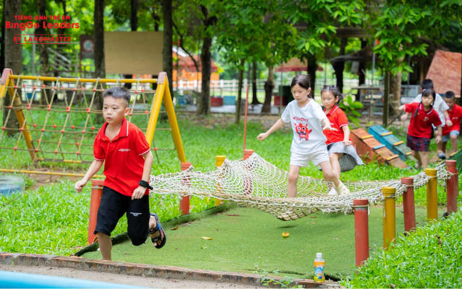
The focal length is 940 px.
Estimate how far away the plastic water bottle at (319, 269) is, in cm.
561.7
